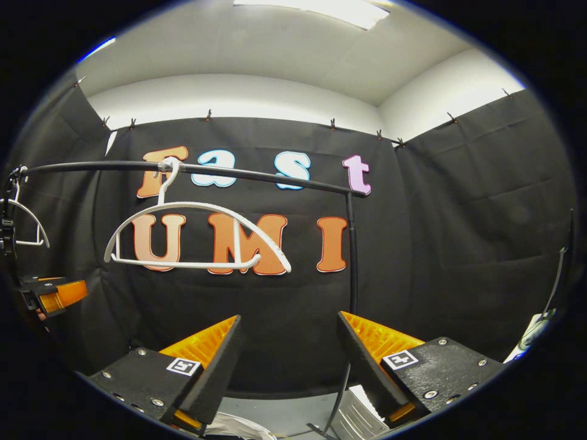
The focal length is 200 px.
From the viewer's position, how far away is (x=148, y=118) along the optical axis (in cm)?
107.4

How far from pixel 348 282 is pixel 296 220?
48.0cm

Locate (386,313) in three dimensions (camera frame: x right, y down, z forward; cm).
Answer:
(59.7, 66.6, 101.0)

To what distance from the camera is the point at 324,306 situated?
926mm

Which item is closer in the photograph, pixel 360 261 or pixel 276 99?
pixel 360 261

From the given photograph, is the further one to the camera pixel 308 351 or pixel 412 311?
pixel 412 311

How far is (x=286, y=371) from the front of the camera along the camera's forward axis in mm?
758

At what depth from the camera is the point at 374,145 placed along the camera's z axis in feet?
4.326

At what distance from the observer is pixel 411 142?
1250mm

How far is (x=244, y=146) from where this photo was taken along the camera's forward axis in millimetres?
1063

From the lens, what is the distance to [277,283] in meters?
0.918

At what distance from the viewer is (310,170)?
3.661 feet

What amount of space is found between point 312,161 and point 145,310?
137.4 cm

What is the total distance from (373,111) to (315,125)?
164.3cm

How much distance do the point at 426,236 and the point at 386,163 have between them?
664mm

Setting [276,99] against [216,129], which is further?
[276,99]

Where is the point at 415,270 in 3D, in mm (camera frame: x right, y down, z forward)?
(832, 378, 1104)

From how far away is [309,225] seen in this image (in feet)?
3.407

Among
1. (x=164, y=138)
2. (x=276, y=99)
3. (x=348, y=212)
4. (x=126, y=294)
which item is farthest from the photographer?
(x=276, y=99)

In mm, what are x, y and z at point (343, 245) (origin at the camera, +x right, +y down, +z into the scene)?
(276, 158, 1050)

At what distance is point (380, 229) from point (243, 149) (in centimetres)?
99.3

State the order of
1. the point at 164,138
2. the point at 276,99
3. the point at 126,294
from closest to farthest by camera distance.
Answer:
the point at 126,294, the point at 164,138, the point at 276,99

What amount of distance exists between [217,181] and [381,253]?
106.7 centimetres
